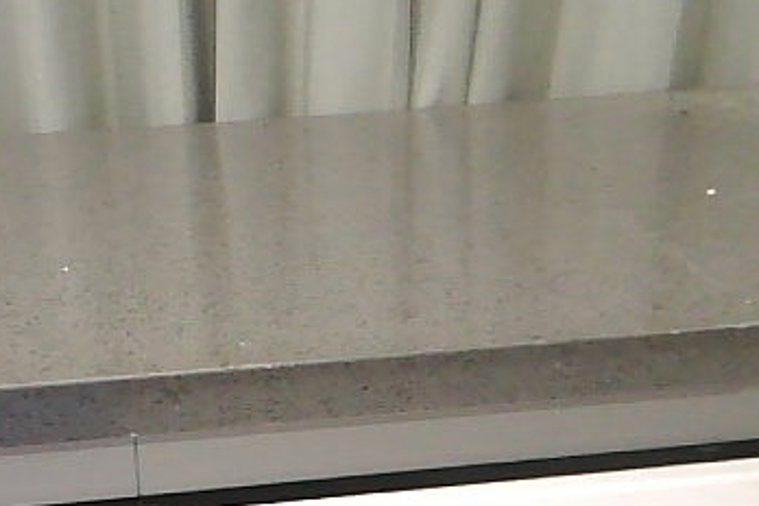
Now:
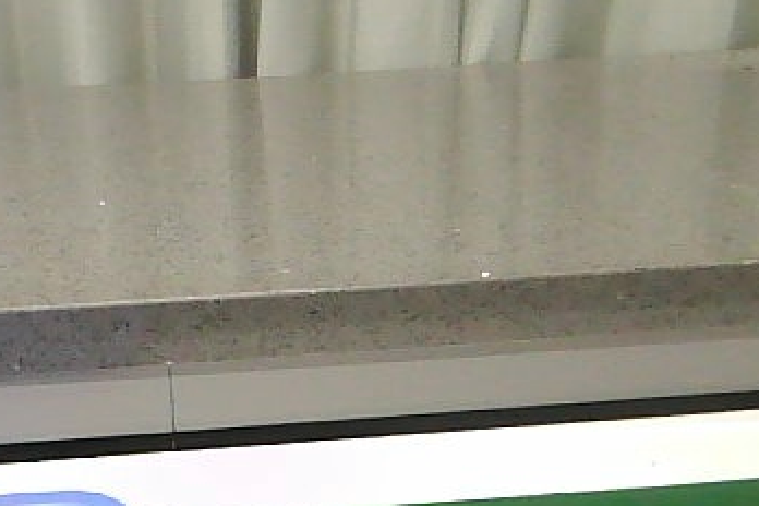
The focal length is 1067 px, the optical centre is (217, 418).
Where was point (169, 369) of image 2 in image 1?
[133, 440]
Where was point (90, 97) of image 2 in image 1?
[52, 146]
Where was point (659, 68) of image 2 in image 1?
[601, 113]
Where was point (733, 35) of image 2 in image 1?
[673, 73]
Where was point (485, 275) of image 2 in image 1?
[430, 348]
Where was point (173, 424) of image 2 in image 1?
[138, 489]
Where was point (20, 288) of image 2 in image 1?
out of view
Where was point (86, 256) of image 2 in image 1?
[51, 328]
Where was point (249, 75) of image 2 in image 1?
[208, 119]
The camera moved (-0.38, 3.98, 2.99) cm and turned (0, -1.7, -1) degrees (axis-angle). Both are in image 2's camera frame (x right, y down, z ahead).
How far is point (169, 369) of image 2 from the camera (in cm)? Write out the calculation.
Same point in image 1: (133, 440)
Lens distortion: small
Without the rotation = (133, 440) rotated by (0, 1.7, 1) degrees = (164, 439)
Shift in y = 439 - 369 = 70 px
Pixels from centre = 439 - 418 = 21 px
Depth = (focal length * move down - pixels from centre * move ahead) / shift = (1067 * 3.98 - 21 * 2.99) / 70 = (4246.66 - 62.79) / 70 = 4183.87 / 70 = 59.8 cm
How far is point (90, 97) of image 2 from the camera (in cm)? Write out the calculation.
Same point in image 1: (52, 146)
Lens distortion: small
Without the rotation = (52, 146) rotated by (0, 1.7, 1) degrees = (89, 145)
Shift in y = 145 - 97 = 48 px
Pixels from centre = 145 - 418 = -273 px
Depth = (focal length * move down - pixels from centre * move ahead) / shift = (1067 * 3.98 - (-273) * 2.99) / 48 = (4246.66 - (-816.27)) / 48 = 5062.93 / 48 = 105.5 cm
